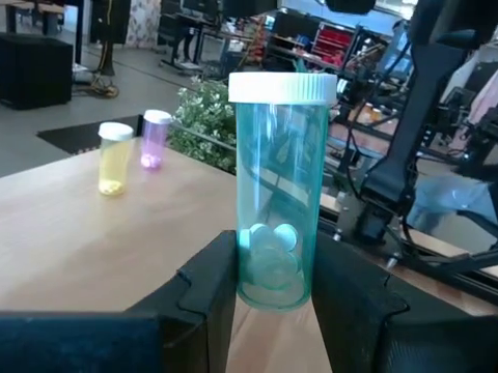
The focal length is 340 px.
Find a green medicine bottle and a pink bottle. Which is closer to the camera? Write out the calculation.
Green medicine bottle: at (276, 187), depth ≈ 8.5 cm
Pink bottle: at (155, 139), depth ≈ 35.9 cm
Compare the depths: 8.5 < 35.9
Answer: green medicine bottle
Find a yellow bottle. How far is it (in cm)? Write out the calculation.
Pixel: (114, 156)
Endpoints: (115, 122), (115, 195)
Size in the image = 195 − 122 = 73 px
Physical size ≈ 6.5 cm
Distance from the camera = focal length × physical size / size in the image = 340 × 6.5 / 73 = 30.3 cm
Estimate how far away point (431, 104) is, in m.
0.54
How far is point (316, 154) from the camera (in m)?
0.09
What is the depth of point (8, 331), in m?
0.03
